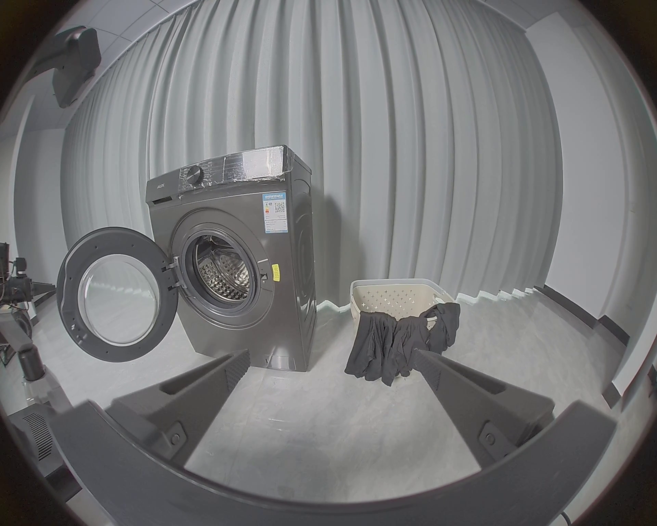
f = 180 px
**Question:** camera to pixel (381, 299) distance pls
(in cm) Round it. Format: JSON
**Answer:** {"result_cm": 78}

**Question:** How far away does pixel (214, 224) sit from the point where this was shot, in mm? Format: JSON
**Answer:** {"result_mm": 494}

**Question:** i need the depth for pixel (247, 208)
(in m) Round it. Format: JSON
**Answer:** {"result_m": 0.46}

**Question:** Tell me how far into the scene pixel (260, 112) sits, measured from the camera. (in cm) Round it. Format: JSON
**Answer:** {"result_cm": 81}

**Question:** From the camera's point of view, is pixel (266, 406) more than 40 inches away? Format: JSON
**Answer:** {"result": false}

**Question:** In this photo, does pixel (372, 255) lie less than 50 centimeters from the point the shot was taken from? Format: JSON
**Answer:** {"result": false}

